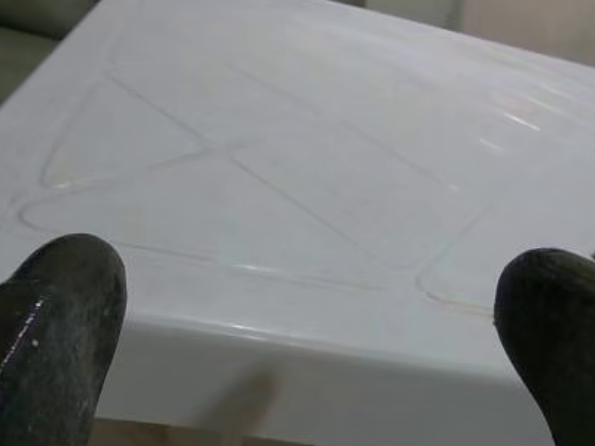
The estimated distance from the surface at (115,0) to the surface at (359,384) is 45.5 cm.
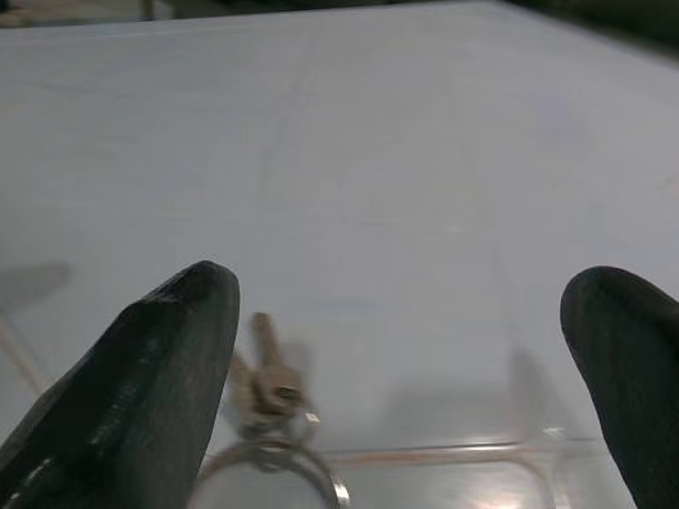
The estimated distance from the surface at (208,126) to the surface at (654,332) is 25.7 cm.
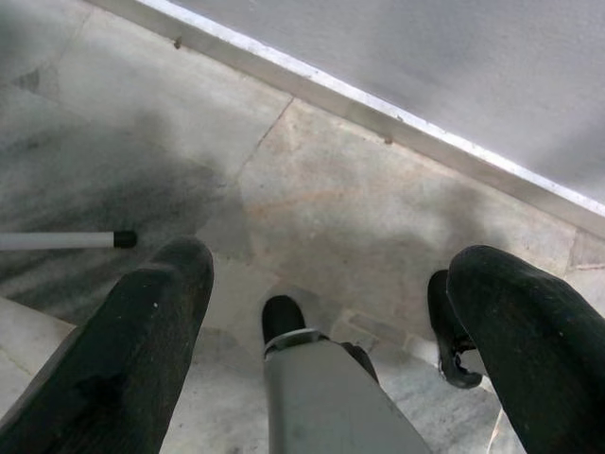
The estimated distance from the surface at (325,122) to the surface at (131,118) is 31.8 cm.
